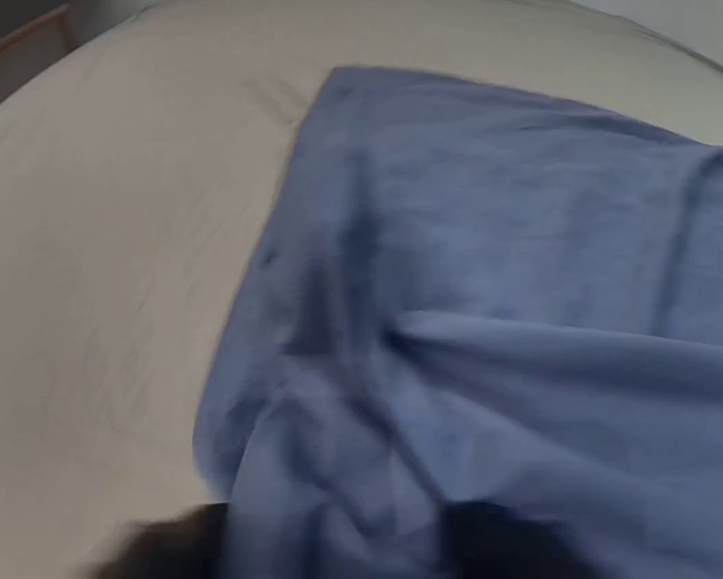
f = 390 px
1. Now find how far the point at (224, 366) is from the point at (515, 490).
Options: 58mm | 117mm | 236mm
117mm
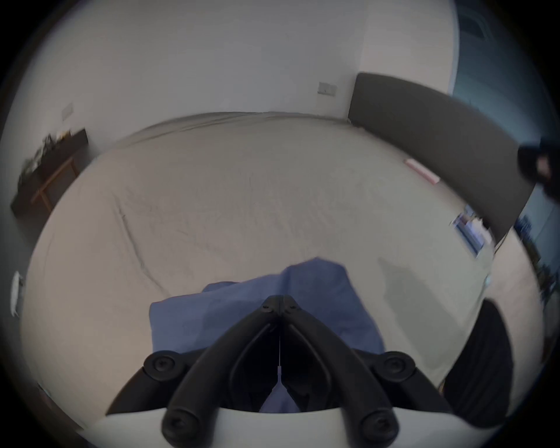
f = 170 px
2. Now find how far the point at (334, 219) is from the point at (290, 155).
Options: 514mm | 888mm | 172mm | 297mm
297mm
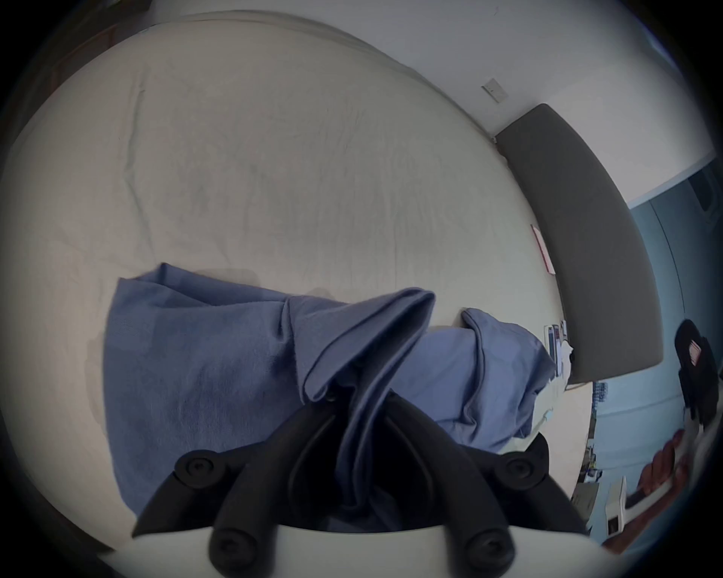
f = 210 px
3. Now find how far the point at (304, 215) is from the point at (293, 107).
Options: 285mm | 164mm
164mm
